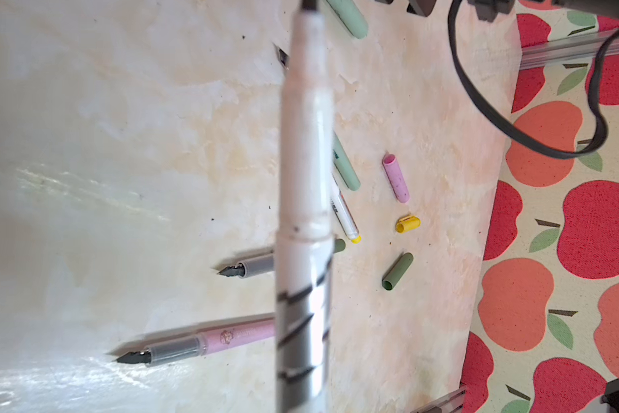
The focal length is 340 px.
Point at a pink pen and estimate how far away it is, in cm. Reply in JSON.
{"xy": [389, 161], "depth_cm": 32.7}
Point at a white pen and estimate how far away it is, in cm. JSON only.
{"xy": [303, 240], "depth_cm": 5.4}
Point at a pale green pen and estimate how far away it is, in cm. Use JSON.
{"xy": [349, 180], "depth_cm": 27.5}
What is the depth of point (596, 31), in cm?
70.2
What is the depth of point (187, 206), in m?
0.175
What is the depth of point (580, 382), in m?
0.641
